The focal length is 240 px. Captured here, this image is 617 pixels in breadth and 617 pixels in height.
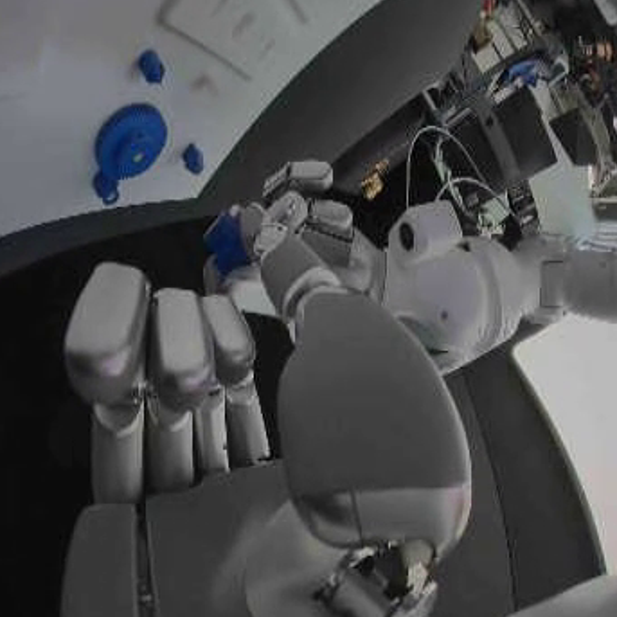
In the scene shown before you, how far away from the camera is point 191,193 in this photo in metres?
0.288

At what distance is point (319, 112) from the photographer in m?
0.338

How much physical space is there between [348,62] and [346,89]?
0.060 meters

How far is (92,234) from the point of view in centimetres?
19.7

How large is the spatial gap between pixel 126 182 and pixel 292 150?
296 millimetres

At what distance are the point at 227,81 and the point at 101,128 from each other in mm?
110

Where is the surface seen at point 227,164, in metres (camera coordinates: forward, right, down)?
(0.304, -0.108, -0.163)

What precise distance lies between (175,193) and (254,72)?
15.4 centimetres

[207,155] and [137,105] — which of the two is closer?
[137,105]

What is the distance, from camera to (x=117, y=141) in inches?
4.85

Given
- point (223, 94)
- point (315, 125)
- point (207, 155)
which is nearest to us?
point (223, 94)

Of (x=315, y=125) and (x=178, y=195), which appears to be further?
(x=315, y=125)

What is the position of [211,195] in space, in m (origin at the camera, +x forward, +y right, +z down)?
(0.345, -0.148, -0.145)

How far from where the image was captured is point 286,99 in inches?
10.27

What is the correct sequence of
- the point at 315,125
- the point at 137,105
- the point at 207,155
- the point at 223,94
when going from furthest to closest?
the point at 315,125
the point at 207,155
the point at 223,94
the point at 137,105

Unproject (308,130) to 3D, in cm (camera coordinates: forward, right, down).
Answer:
(37.4, 0.7, -24.1)

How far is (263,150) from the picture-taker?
13.24 inches

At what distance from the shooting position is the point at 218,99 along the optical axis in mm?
182

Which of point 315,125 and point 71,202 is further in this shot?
point 315,125

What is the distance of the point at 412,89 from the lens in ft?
1.456

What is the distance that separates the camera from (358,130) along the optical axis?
51.5cm

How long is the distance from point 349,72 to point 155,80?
276mm
